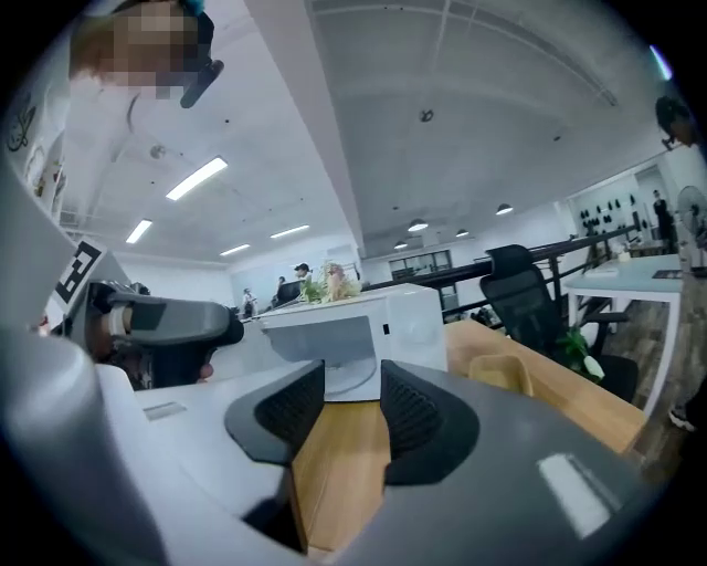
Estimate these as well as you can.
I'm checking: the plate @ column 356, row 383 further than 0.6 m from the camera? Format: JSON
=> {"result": false}
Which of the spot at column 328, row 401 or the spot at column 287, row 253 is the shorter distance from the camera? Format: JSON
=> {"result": "spot at column 328, row 401"}
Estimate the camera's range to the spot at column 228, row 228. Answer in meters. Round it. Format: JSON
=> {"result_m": 3.8}
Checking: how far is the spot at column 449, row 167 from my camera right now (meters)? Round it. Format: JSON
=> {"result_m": 3.0}
